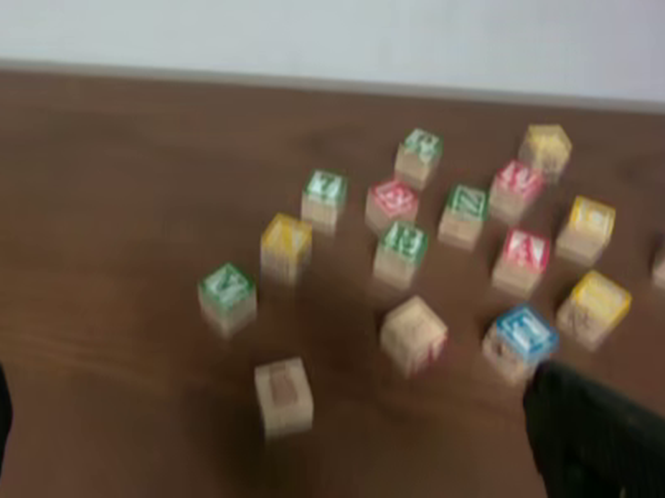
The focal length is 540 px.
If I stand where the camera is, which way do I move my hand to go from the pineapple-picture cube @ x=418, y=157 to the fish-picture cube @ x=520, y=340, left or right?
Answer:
right
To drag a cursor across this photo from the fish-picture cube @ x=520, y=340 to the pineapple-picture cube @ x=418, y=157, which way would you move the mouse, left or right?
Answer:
left
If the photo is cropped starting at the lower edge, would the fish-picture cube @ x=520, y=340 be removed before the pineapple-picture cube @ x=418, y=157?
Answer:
yes
